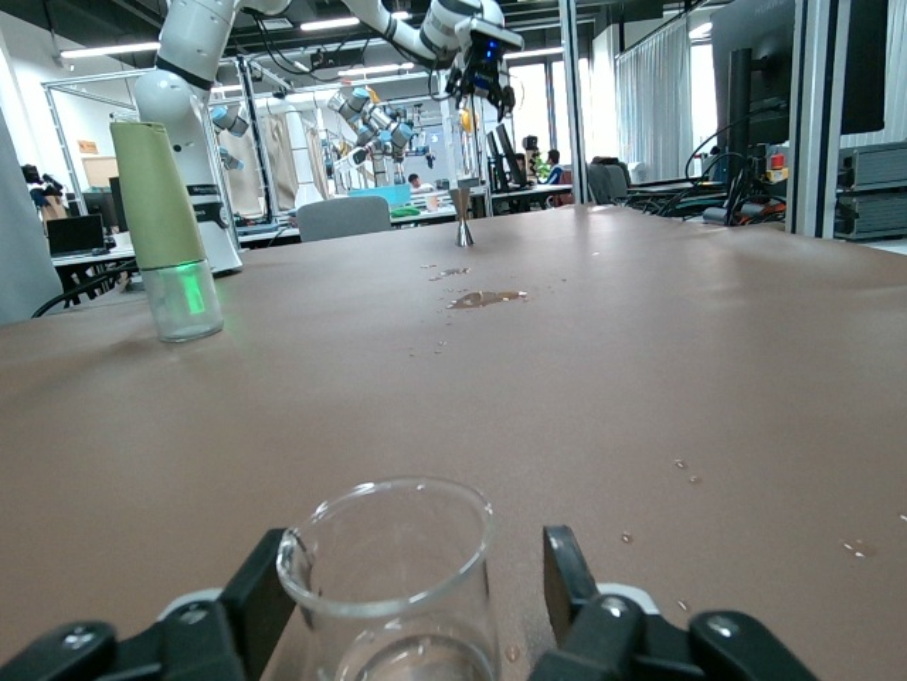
(1) I need the offset from my fingertips to the cup at column 386, row 568 along my own left/right, up/down and forward/back axes.
Solution: 12 mm to the left, 16 mm down and 15 mm forward, relative to the hand.
